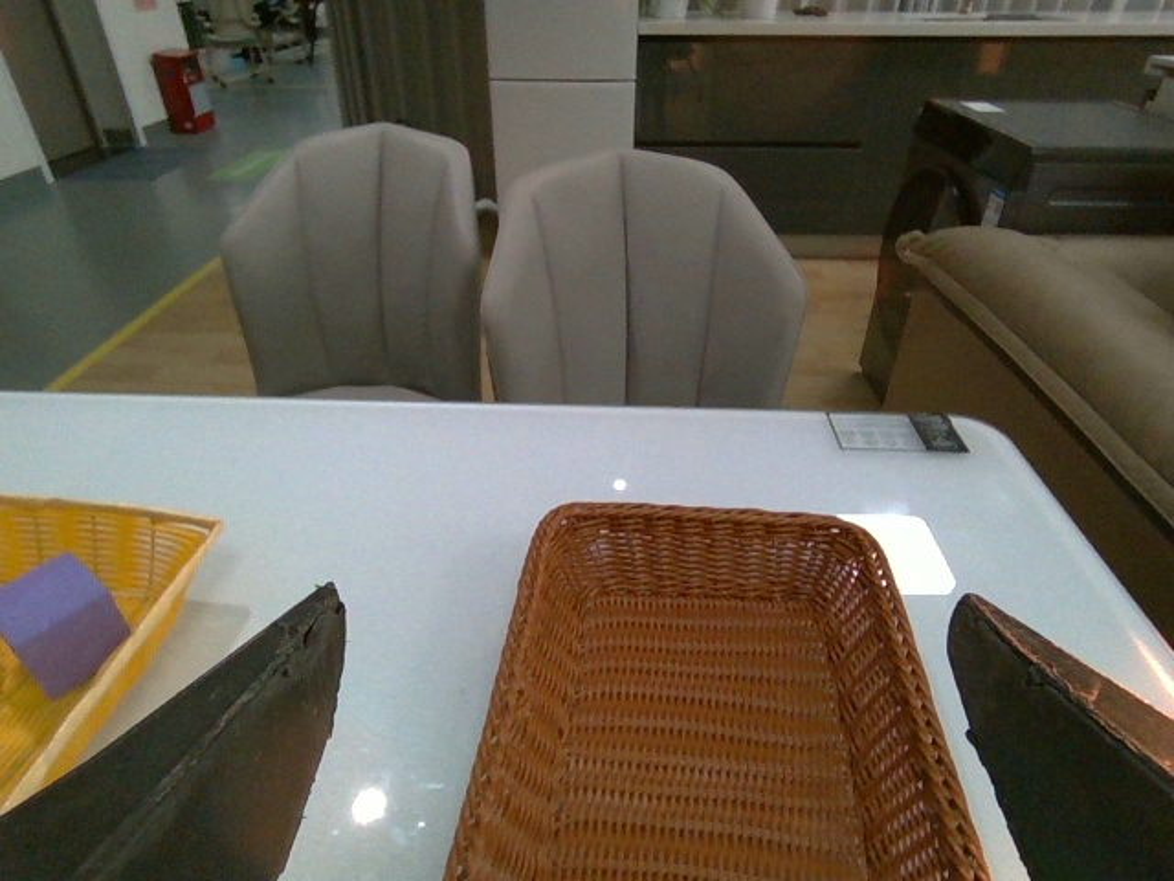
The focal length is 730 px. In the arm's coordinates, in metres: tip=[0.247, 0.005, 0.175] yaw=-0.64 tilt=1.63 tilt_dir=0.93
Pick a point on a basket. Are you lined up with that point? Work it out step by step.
Basket: at (523, 698)
Where the gripper would land if it went straight down: below the image
Gap right in the image ≈ -0.049 m
Gap up in the image ≈ 0.239 m
Image right, in the arm's axes = (cos(yaw), sin(yaw)) = (cos(-0.64), sin(-0.64)) = (0.802, -0.597)
Image up, in the arm's axes = (-sin(yaw), cos(yaw)) = (0.597, 0.802)
Move = gap right × image right + gap up × image up = -0.049 × (0.802, -0.597) + 0.239 × (0.597, 0.802) = (0.103, 0.221) m
Target = tip + move = (0.247, 0.005) + (0.103, 0.221) = (0.350, 0.226) m
Length of the move = √(0.103² + 0.221²) = 0.244 m
Lined up (within 0.02 m)? 0.244 ≥ 0.02, so no
